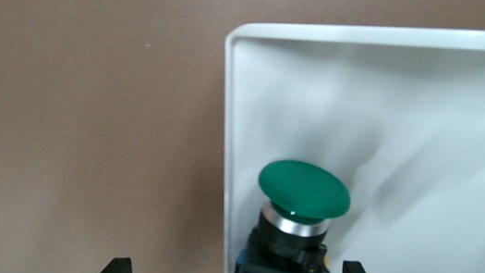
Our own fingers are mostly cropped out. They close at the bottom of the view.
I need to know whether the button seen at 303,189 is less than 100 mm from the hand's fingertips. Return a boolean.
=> True
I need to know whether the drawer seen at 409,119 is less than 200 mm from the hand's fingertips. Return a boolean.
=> True
